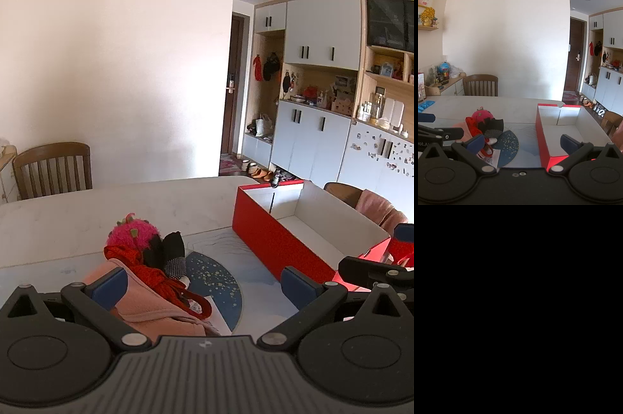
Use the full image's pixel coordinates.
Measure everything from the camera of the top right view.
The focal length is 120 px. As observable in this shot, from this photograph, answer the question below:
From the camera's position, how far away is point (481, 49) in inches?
49.61

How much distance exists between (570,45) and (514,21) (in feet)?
7.110

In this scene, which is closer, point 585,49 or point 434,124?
point 434,124

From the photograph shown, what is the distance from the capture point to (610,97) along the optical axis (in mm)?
1794

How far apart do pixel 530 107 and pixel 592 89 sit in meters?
2.479

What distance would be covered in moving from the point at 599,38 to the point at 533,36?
2.386 m

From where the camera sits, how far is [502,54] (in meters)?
1.300

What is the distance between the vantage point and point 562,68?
1.375 m

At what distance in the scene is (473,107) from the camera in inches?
25.88

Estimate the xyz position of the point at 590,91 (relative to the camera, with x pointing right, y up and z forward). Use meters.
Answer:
(1.734, 0.282, 2.552)

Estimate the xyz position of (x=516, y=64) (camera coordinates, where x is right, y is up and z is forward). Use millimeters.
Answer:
(-52, 458, 1353)

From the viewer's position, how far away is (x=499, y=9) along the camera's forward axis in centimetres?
105.5

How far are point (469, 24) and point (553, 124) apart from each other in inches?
56.67

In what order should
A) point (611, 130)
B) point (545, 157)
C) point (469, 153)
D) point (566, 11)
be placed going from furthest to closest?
point (566, 11) > point (611, 130) > point (545, 157) > point (469, 153)

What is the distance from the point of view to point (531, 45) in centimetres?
125.7

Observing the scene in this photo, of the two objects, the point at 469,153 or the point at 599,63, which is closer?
the point at 469,153

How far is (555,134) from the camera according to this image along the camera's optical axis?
465mm

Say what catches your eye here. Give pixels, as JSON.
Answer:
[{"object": "box", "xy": [542, 139]}]
